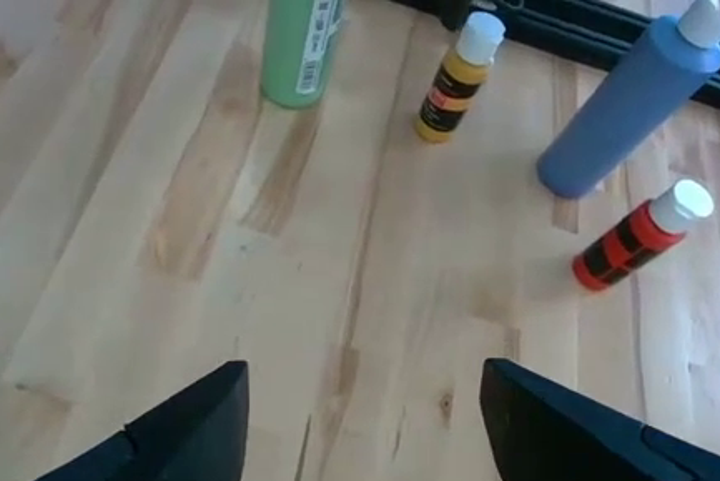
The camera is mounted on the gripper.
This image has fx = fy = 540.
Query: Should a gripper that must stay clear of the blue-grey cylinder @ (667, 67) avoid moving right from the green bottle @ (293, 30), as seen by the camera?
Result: yes
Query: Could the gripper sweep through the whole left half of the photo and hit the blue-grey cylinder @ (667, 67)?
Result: no
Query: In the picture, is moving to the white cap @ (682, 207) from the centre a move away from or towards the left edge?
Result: away from
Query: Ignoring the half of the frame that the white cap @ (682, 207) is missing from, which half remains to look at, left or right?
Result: right
